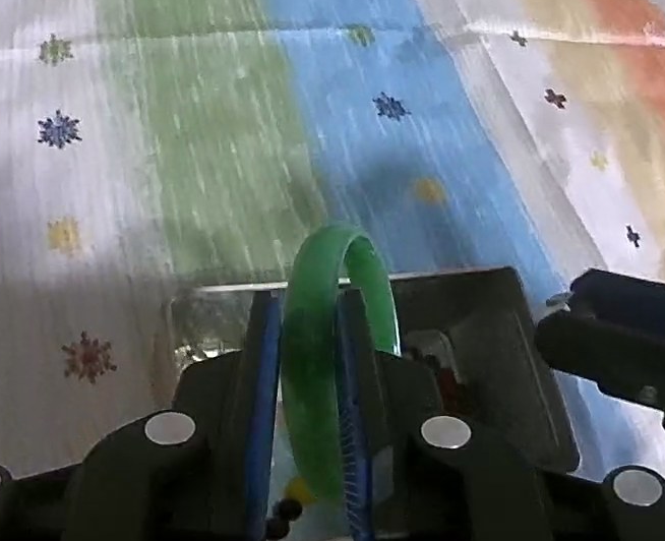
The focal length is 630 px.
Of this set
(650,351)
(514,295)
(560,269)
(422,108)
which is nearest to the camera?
(650,351)

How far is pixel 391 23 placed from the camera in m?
0.40

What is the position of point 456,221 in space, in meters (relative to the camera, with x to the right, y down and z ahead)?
(0.068, -0.026, 0.340)

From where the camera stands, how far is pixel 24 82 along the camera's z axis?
0.959ft

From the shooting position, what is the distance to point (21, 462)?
0.711 feet

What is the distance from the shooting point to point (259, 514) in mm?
77

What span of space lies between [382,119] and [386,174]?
38mm

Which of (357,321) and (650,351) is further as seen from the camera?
(650,351)

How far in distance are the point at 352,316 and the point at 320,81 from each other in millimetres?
272

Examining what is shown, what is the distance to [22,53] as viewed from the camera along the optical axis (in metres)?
0.30

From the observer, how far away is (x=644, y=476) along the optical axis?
7.3cm

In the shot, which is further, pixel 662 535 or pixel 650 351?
pixel 650 351

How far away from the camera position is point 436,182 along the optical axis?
13.77 inches

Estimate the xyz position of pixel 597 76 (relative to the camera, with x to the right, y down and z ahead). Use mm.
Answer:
(215, -147, 452)

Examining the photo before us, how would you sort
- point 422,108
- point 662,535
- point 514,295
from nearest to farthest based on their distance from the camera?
point 662,535, point 514,295, point 422,108

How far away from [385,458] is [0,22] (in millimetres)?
338

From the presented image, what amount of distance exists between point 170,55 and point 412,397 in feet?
0.97

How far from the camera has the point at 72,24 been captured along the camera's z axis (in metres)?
0.32

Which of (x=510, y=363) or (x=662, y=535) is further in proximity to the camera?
(x=510, y=363)

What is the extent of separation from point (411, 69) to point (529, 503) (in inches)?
13.93

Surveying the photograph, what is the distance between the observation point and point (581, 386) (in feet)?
1.01

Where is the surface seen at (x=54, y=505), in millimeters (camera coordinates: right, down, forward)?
(-34, 31, 70)

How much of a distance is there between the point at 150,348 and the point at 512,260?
19.6 cm
